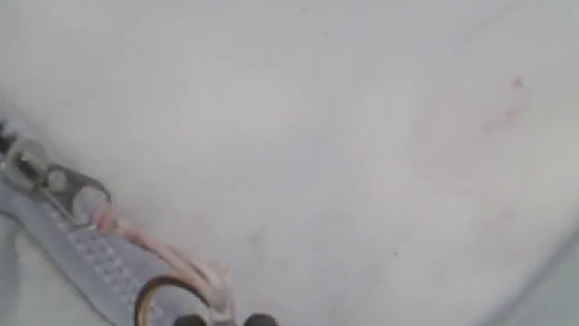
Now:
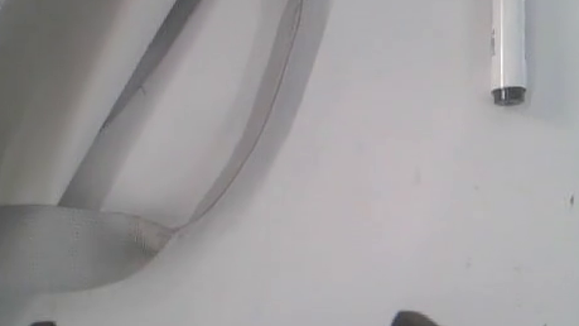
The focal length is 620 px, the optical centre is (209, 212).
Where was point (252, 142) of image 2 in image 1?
out of view
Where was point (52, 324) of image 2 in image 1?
on the gripper
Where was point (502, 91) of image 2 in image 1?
out of view
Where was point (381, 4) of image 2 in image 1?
out of view
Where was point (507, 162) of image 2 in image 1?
out of view
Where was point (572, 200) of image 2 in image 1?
out of view
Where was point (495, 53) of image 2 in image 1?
out of view
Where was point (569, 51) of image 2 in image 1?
out of view
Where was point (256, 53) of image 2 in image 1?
out of view
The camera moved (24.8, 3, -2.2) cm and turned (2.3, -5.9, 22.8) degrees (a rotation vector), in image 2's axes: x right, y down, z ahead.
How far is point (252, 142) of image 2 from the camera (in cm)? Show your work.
Same point in image 1: out of view, so can't triangulate
Estimated depth ≈ 29.5 cm
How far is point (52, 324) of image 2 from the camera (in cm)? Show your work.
Same point in image 1: it moves with the camera, so can't triangulate
Estimated depth ≈ 11.7 cm
